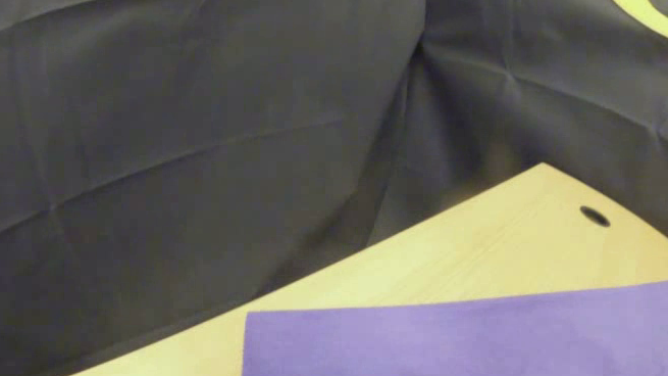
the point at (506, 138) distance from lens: 0.733 m
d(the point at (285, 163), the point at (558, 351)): 0.637 m
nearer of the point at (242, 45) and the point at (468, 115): The point at (242, 45)
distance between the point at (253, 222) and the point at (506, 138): 0.657 m
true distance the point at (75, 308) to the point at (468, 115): 1.074 m
